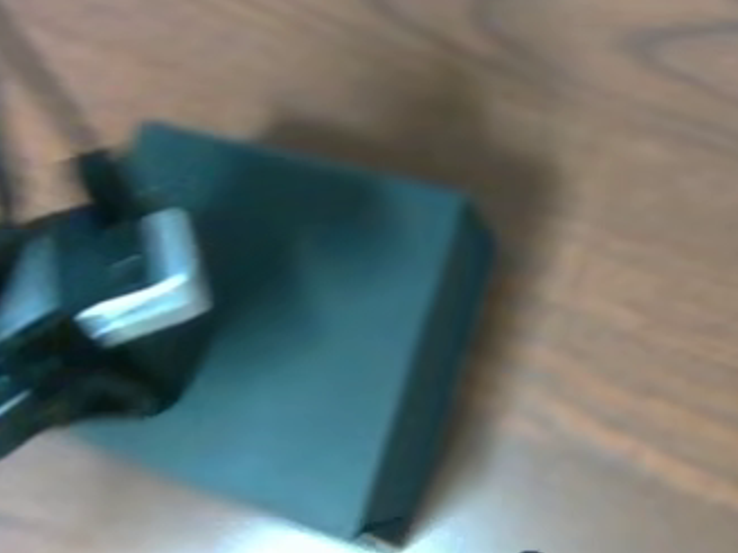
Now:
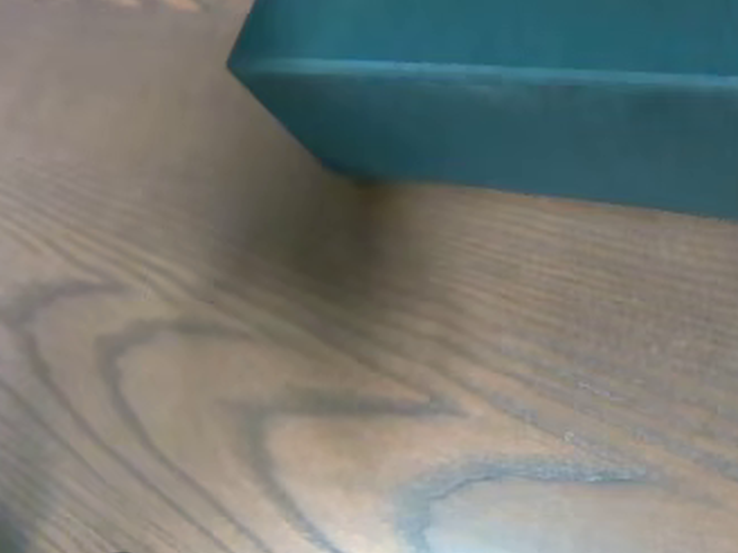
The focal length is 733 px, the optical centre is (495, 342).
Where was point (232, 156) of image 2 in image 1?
hidden
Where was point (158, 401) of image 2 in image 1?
out of view
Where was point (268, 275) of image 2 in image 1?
[85, 495]
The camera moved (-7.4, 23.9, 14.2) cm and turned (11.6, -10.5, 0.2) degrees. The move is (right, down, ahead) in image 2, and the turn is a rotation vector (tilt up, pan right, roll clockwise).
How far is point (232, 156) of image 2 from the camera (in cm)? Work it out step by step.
Match in image 1: hidden, so can't triangulate
Depth ≈ 39.9 cm
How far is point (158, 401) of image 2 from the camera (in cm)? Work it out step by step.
Match in image 1: out of view, so can't triangulate
Depth ≈ 36.2 cm
